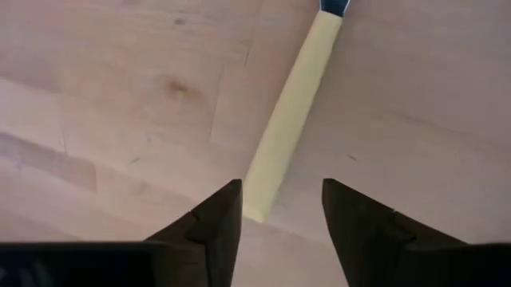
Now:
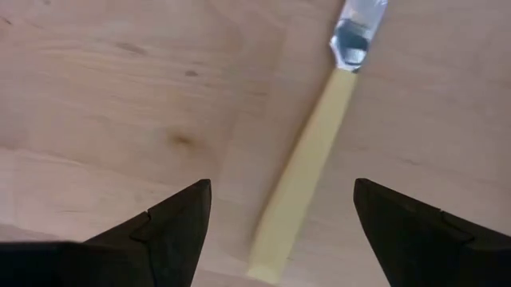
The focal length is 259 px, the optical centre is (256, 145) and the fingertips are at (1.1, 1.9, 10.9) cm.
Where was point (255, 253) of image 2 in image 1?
[248, 194]
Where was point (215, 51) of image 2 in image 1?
out of view
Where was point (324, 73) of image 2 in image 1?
[308, 16]
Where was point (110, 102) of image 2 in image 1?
[116, 50]
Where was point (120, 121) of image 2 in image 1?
[125, 68]
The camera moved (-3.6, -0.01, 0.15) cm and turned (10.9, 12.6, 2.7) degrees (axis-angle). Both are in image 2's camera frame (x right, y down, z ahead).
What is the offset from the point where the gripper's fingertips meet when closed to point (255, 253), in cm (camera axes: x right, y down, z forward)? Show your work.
Match in image 1: (248, 194)
Lens distortion: small
Corrected for the turn = (248, 194) rotated by (-10.9, -12.6, -2.7) degrees = (191, 252)
Shift in x = 191 - 255 = -64 px
Pixels from centre = 191 - 256 = -65 px
Depth = (focal length * move right - pixels from centre * move ahead) / shift = (259 * (-3.6) - (-65) * 0.15) / (-64) = (-932.4 - (-9.75)) / (-64) = -922.65 / (-64) = 14.4 cm
Right of the camera = (x - centre x) * depth / focal length = (255 - 256) * 14.4 / 259 = -0.1 cm
Down from the camera = (y - centre y) * depth / focal length = (253 - 145) * 14.4 / 259 = 6.0 cm
Offset = (right, down, depth) - fingertips = (-0.1, 6.0, 14.4) - (1.1, 1.9, 10.9) = (-1.2, 4.1, 3.5) cm
Between the fingers? no
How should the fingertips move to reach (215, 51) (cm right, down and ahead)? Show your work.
Match in image 1: out of view, so can't triangulate
Depth ~ 11.6 cm
Right of the camera = (x - centre x) * depth / focal length = (215 - 256) * 11.6 / 259 = -1.8 cm
Down from the camera = (y - centre y) * depth / focal length = (51 - 145) * 11.6 / 259 = -4.2 cm
Offset = (right, down, depth) - fingertips = (-1.8, -4.2, 11.6) - (1.1, 1.9, 10.9) = (-2.9, -6.1, 0.7) cm
Between the fingers? no
